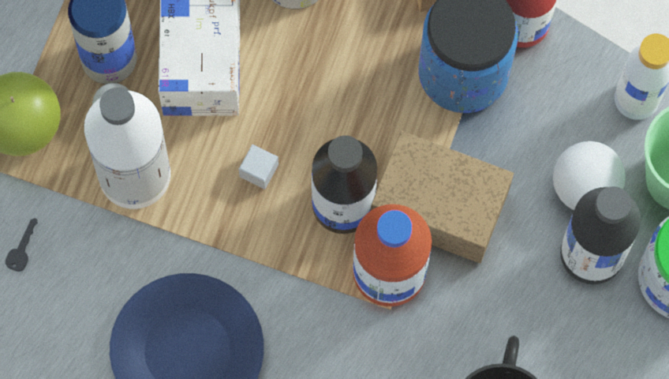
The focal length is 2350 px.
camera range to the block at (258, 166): 218 centimeters.
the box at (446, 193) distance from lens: 214 centimeters.
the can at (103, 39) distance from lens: 211 centimeters.
